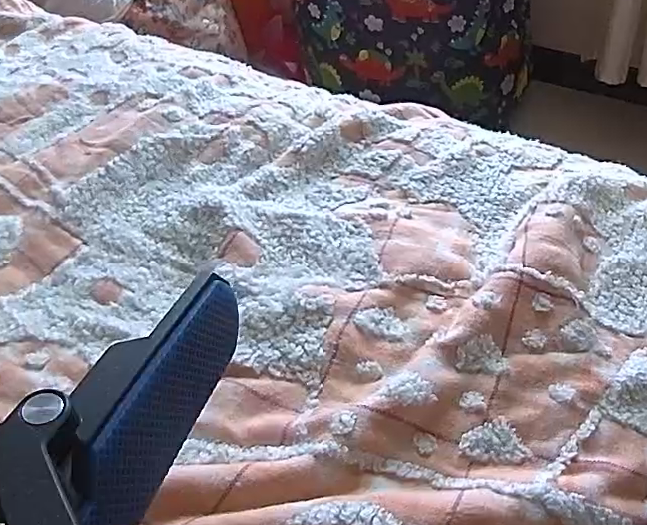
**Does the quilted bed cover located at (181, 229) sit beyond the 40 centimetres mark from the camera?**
no

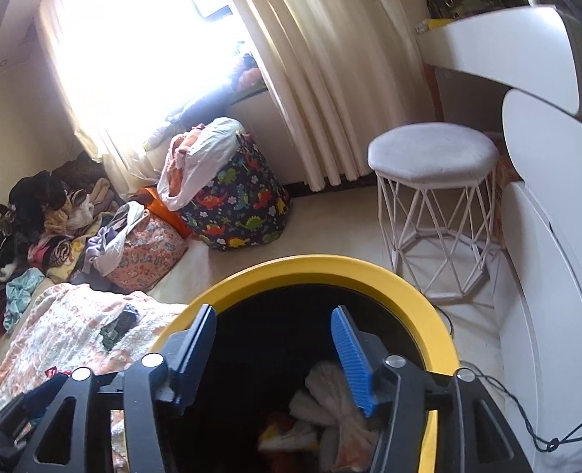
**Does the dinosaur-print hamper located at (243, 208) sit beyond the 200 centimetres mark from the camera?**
no

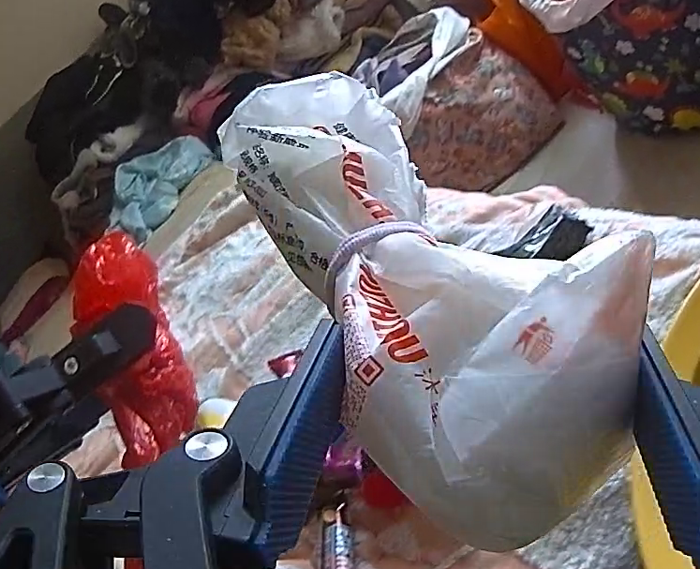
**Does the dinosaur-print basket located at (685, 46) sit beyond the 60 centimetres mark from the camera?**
yes

